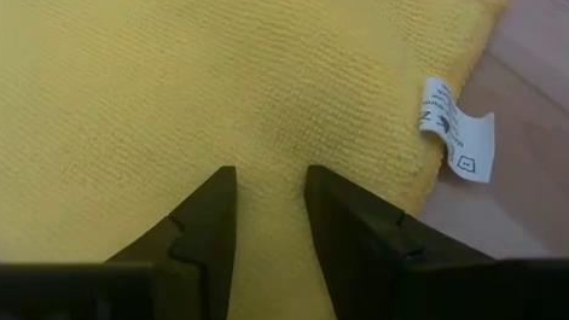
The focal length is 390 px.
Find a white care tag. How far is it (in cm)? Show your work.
Position in the image: (465, 132)
Edge pixels: (421, 108), (493, 157)
Size in pixels = √((493 - 421)² + (157 - 108)²) = 87 px
Real size ≈ 2.4 cm
Depth = focal length · real size / size in pixels = 390 · 2.4 / 87 = 10.8 cm
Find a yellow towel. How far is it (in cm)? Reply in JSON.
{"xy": [114, 41], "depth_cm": 13.1}
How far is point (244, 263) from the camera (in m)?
0.11
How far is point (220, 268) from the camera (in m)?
0.07
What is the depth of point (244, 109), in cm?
11.7
